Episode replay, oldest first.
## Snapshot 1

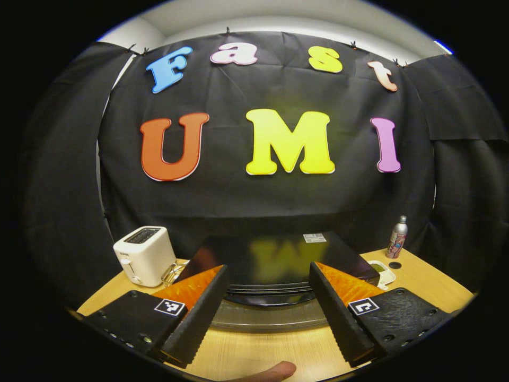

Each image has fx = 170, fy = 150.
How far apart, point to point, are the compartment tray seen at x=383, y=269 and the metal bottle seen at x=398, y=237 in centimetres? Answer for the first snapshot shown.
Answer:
approx 13.6cm
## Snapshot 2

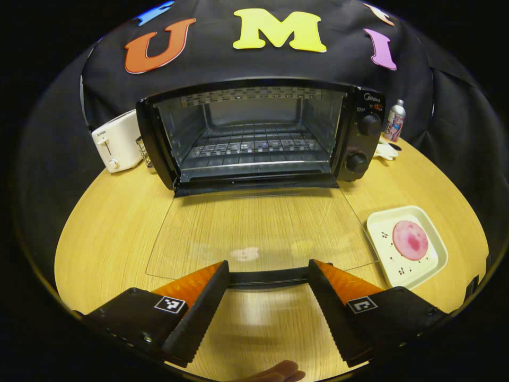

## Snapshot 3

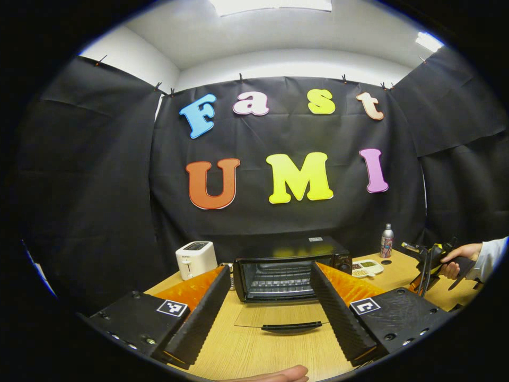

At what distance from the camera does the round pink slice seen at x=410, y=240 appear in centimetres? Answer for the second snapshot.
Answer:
I'd say 15.9cm.
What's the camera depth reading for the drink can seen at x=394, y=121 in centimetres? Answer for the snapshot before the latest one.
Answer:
Roughly 34.7cm.
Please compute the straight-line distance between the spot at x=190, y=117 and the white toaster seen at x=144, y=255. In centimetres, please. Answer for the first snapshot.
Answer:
The distance is about 55.0cm.
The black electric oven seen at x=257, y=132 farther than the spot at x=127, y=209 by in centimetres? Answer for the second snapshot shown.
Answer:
Just about 10.2cm.
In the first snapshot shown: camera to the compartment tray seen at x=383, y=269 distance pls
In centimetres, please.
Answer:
It's roughly 34.3cm from the lens.
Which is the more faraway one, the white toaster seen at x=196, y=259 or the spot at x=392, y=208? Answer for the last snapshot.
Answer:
The spot at x=392, y=208 is further.
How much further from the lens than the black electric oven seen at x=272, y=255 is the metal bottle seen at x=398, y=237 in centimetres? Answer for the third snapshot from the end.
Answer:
My estimate is 10.3cm.
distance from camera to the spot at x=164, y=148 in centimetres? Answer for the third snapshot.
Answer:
It's roughly 86.9cm from the lens.
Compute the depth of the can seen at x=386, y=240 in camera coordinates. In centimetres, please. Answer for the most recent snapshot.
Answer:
Depth: 52.5cm.
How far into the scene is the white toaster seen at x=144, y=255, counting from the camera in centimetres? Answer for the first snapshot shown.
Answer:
The depth is 34.6cm.
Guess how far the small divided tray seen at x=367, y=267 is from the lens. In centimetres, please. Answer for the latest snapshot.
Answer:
About 47.4cm from the camera.
